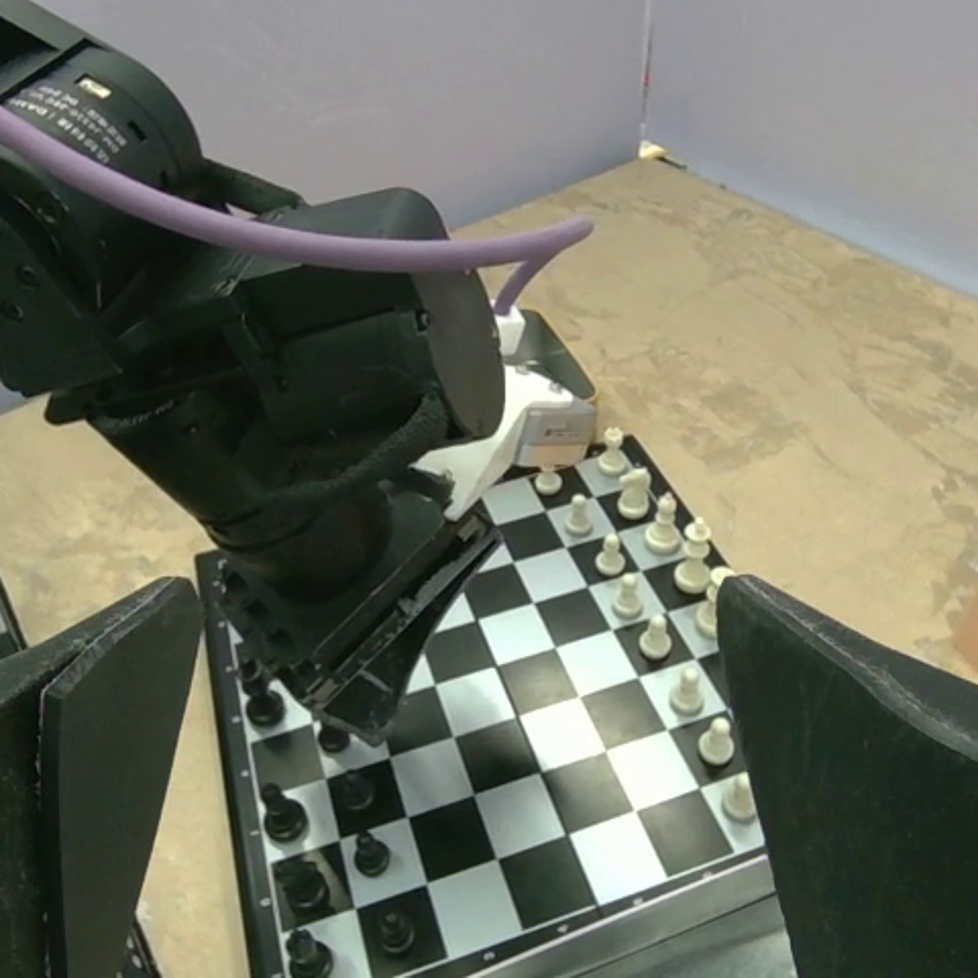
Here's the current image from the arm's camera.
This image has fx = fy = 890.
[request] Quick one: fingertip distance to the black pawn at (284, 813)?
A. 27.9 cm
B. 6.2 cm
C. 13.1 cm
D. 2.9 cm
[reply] A.
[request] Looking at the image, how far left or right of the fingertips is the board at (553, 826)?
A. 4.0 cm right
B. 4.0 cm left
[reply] A.
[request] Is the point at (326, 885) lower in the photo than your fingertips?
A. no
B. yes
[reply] B.
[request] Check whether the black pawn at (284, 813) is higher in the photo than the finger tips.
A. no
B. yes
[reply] A.
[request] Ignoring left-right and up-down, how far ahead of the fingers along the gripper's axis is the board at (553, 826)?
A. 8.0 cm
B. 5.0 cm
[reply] B.
